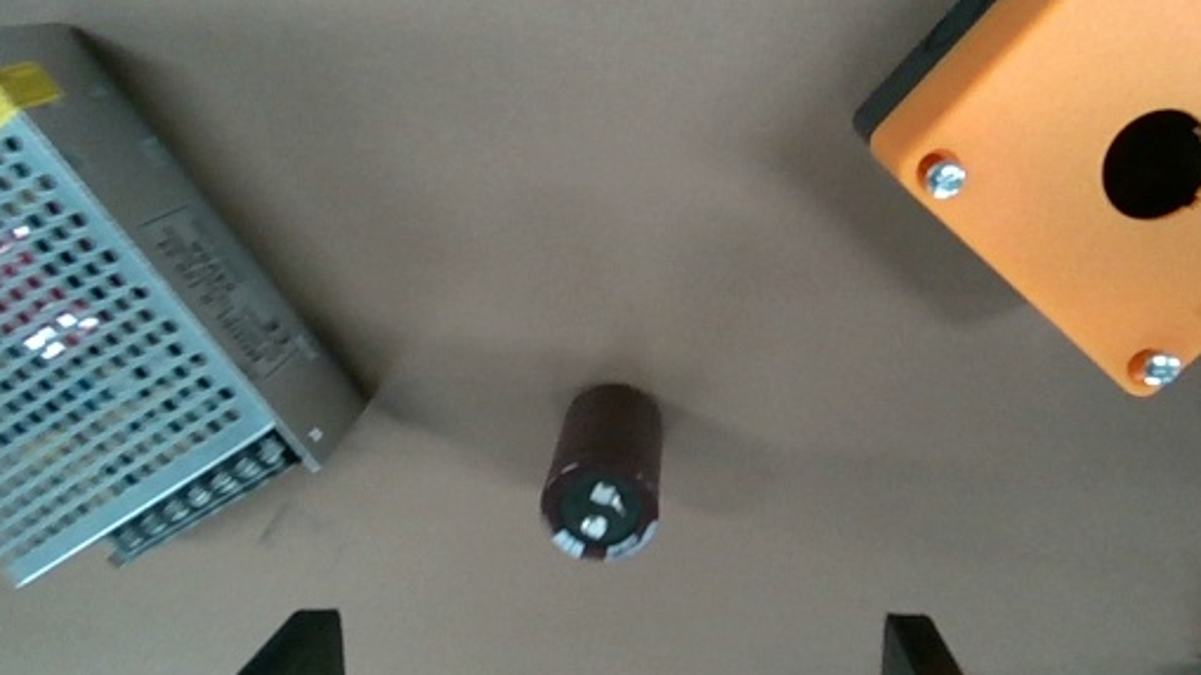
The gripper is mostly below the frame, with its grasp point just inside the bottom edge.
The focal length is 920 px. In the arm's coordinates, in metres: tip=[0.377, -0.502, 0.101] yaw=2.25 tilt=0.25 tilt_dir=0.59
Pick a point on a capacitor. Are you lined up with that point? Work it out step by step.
Capacitor: pixel (607, 456)
Spot straight below the gripper: (634, 482)
Error right in the image ≈ -0.008 m
Error up in the image ≈ 0.005 m
Image right, in the arm's axes = (cos(yaw), sin(yaw)) = (cos(2.25), sin(2.25)) = (-0.628, 0.778)
Image up, in the arm's axes = (-sin(yaw), cos(yaw)) = (-0.778, -0.628)
Move = error right × image right + error up × image up = -0.008 × (-0.628, 0.778) + 0.005 × (-0.778, -0.628) = (0.001, -0.009) m
New position = tip + move = (0.377, -0.502) + (0.001, -0.009) = (0.378, -0.511) m
Distance to move = √(0.001² + (-0.009)²) = 0.009 m
Lined up (within 0.02 m)? 0.009 < 0.02, so yes
